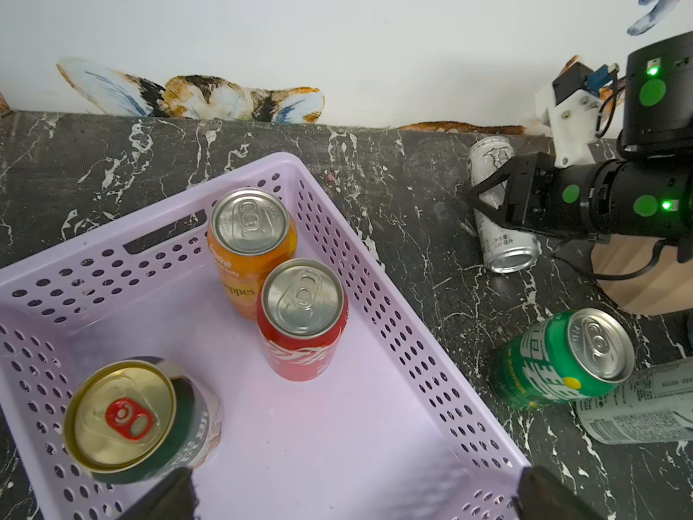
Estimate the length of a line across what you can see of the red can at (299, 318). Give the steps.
Actual size ≈ 5.9 cm
Edges: (257, 301), (340, 336)
Apparent size = √((340 − 257)² + (336 − 301)²) = 90 px
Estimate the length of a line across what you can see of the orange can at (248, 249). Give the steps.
Actual size ≈ 5.2 cm
Edges: (210, 226), (275, 266)
Apparent size = √((275 − 210)² + (266 − 226)²) = 76 px
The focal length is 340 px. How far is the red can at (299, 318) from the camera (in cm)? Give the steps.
Depth = focal length × actual size ÷ apparent size = 340 × 5.9 ÷ 90 = 22.3 cm
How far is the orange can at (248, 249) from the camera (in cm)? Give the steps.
Depth = focal length × actual size ÷ apparent size = 340 × 5.2 ÷ 76 = 23.3 cm
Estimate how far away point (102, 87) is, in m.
0.395
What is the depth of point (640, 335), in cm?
40.9
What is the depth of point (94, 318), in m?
0.301
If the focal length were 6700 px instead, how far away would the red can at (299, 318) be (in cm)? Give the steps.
Depth = focal length × actual size ÷ apparent size = 6700 × 5.9 ÷ 90 = 439.2 cm
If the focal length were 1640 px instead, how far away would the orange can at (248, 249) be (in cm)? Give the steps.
Depth = focal length × actual size ÷ apparent size = 1640 × 5.2 ÷ 76 = 112.2 cm
